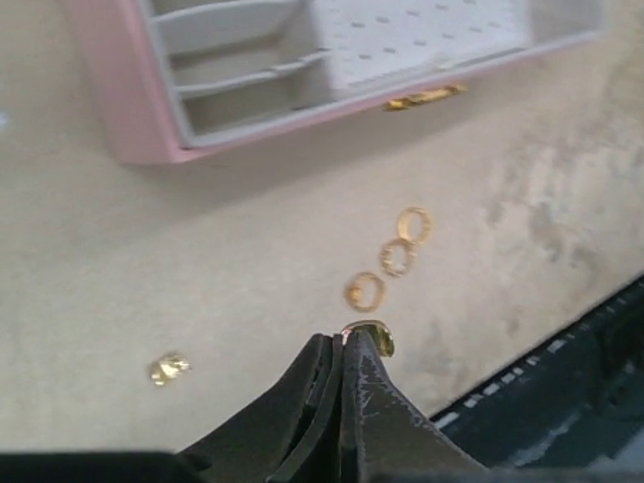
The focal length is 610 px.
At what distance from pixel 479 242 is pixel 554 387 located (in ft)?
0.439

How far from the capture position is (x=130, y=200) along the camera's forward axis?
0.878 ft

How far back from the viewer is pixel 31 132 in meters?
0.246

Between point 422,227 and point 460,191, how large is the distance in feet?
0.118

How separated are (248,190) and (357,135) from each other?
69 millimetres

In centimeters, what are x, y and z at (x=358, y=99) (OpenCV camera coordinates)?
(1.4, -5.2, 22.2)

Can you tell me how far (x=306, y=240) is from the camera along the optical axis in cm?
31.4

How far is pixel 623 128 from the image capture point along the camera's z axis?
1.470 ft

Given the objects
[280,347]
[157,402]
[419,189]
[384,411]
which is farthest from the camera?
[419,189]

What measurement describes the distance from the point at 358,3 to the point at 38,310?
17.5 cm

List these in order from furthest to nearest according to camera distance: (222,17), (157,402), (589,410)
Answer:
(589,410) > (157,402) > (222,17)

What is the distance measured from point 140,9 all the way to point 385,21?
0.317 ft

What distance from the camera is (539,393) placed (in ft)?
1.371

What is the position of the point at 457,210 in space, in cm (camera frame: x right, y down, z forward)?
(8.4, -1.9, 36.7)

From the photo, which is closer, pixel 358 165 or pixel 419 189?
pixel 358 165

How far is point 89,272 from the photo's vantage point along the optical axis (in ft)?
0.861

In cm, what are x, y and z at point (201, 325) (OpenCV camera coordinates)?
(-5.5, 3.9, 29.0)

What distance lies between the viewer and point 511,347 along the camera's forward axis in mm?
406

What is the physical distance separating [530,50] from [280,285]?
16.4cm

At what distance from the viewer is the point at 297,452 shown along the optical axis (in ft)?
0.251

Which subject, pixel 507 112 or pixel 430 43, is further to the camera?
pixel 507 112

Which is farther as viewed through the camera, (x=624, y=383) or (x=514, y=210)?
(x=624, y=383)

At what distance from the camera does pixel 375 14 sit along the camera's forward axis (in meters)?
0.233
